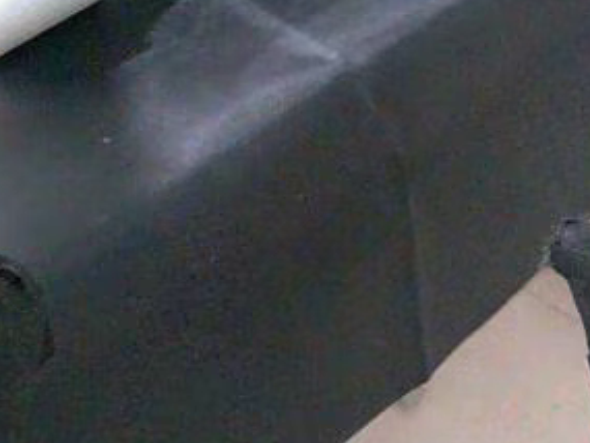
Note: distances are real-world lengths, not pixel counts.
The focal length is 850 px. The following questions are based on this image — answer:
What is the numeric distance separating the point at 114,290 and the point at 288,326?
5.9 cm

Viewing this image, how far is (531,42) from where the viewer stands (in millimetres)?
251

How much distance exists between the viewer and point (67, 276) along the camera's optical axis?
19.0 cm

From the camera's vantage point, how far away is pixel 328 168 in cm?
21.9

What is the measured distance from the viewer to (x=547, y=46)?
257 millimetres

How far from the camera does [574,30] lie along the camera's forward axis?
26.2 centimetres

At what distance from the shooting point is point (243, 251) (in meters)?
0.212

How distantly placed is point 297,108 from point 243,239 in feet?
0.117

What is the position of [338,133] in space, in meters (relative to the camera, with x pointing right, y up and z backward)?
(0.011, 0.023, -0.218)

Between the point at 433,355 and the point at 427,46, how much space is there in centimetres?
11.9

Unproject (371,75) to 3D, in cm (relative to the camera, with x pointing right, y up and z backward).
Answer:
(1.9, 3.8, -22.1)

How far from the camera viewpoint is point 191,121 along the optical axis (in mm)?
211

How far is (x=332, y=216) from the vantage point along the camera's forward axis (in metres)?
0.226

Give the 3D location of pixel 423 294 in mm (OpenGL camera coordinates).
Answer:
(40, -23, -276)

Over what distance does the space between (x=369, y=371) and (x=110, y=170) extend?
117mm

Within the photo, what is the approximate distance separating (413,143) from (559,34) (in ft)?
0.209

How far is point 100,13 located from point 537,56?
0.423ft

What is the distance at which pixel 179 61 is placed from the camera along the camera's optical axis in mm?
223
